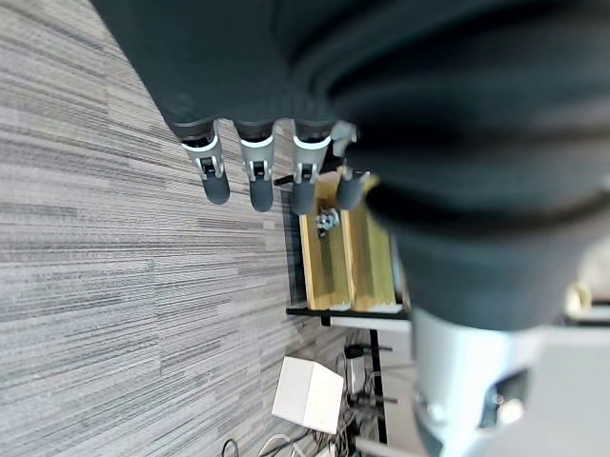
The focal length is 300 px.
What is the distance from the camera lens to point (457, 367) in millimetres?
62

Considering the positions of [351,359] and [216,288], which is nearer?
[216,288]

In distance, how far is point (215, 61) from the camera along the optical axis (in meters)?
0.063

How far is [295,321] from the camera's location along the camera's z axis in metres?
1.231

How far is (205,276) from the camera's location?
0.865 m

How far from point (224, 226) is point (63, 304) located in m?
0.455

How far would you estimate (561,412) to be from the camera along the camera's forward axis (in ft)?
4.583

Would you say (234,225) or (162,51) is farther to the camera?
(234,225)

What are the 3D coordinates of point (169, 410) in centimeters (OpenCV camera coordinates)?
(-35.0, 40.9, 74.4)

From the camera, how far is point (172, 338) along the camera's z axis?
76.7cm

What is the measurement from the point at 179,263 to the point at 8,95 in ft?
1.532

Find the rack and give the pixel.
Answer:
[347,256]

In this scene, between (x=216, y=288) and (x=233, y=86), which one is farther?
(x=216, y=288)

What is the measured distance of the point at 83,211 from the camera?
24.44 inches

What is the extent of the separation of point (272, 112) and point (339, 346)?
156.8 centimetres

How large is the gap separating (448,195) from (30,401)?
2.497 feet

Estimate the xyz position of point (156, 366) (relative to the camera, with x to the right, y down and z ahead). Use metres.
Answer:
(-0.372, 0.290, 0.727)

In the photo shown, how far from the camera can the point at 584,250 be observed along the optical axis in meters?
0.048
